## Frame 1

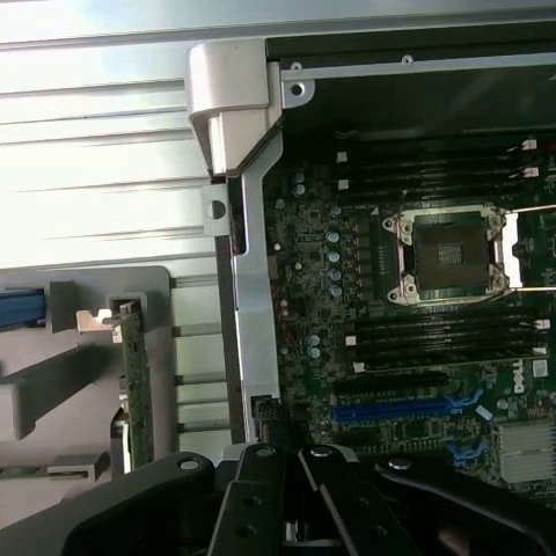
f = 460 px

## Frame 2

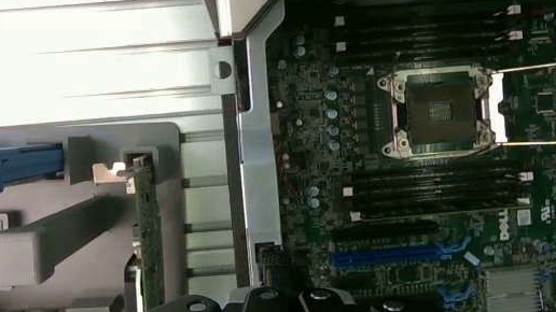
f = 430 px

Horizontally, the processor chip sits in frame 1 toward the right.
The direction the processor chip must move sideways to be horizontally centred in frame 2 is left.
